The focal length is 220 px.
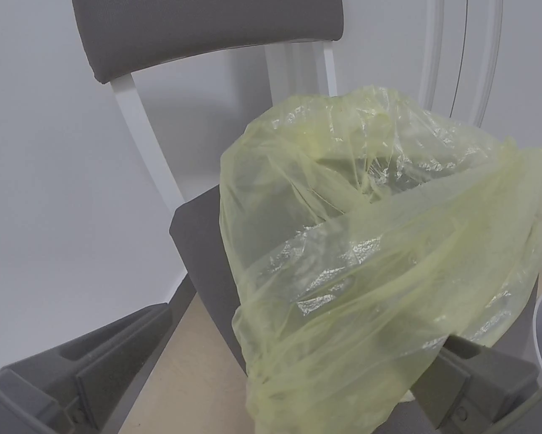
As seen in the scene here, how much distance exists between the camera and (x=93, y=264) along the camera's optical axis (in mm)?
359

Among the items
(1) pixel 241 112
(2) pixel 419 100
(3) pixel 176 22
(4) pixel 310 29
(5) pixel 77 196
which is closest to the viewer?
(3) pixel 176 22

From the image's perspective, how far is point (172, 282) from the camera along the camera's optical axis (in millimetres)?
577

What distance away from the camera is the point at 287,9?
0.702 ft

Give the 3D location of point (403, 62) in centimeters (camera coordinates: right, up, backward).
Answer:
(25.2, 28.6, -31.3)

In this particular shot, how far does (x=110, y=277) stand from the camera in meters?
0.396

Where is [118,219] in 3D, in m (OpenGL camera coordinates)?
(-0.320, -0.010, -0.401)

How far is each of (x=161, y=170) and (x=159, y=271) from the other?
1.251 ft

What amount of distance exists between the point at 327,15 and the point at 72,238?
0.582m

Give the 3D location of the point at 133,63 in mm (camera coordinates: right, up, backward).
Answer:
(-134, 147, -159)

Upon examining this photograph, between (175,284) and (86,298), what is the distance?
0.861 ft

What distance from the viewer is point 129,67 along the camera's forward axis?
15.9 centimetres

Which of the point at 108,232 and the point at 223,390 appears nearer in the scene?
the point at 108,232

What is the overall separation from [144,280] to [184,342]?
23.5 centimetres

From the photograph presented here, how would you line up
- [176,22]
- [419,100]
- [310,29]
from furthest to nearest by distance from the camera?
[419,100], [310,29], [176,22]

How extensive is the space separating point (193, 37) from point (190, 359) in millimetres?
703

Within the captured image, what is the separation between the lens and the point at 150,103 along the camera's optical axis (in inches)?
15.37

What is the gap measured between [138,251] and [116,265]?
64 millimetres

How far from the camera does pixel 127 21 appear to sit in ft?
0.435

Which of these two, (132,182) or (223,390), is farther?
(223,390)

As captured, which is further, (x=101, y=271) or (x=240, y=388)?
(x=240, y=388)

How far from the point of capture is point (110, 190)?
372mm

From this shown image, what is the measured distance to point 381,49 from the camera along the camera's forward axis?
12.24 inches
